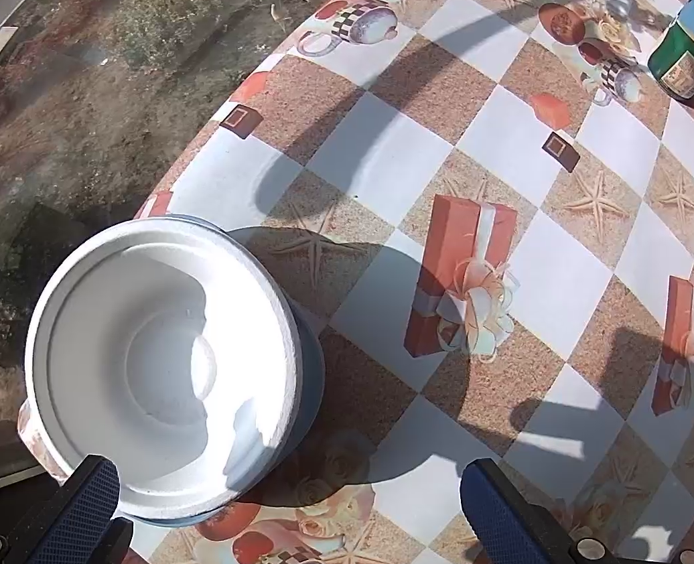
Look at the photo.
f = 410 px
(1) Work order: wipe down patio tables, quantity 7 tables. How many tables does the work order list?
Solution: The work order lists 7 tables.
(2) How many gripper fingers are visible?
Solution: Two gripper fingers are visible.
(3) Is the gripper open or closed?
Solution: It's open.
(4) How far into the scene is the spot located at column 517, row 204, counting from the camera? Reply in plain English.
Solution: Its depth is about 19.9 centimeters.
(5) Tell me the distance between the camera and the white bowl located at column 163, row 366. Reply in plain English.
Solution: Close to 17.1 centimeters.
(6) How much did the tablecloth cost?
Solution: I can't tell the tablecloth's price from the photo.
